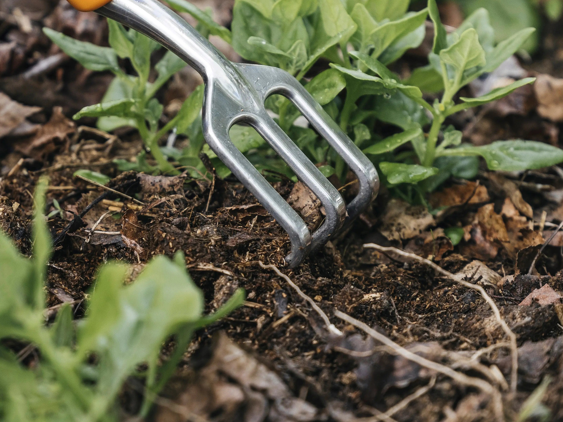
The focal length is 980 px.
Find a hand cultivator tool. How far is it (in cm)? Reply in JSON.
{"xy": [224, 78], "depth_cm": 43.9}
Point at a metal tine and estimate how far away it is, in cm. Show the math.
Location: (321, 126)
Endpoints: (262, 65), (376, 196)
Apparent size = √((376 − 262)² + (196 − 65)²) = 174 px
Actual size ≈ 7.9 cm
Depth = focal length × actual size ÷ apparent size = 980 × 7.9 ÷ 174 = 44.5 cm
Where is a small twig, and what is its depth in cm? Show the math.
Location: (425, 361)
Endpoints: (334, 311), (501, 402)
Apparent size = √((501 − 334)² + (402 − 311)²) = 190 px
Actual size ≈ 7.4 cm
Depth = focal length × actual size ÷ apparent size = 980 × 7.4 ÷ 190 = 38.2 cm
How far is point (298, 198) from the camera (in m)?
0.45
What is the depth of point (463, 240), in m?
0.47
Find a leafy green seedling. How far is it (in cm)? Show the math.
Location: (138, 96)
Endpoints: (48, 28), (194, 166)
Apparent size = √((194 − 48)² + (166 − 28)²) = 201 px
Actual size ≈ 9.8 cm
Depth = focal length × actual size ÷ apparent size = 980 × 9.8 ÷ 201 = 47.8 cm
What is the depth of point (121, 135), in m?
0.53
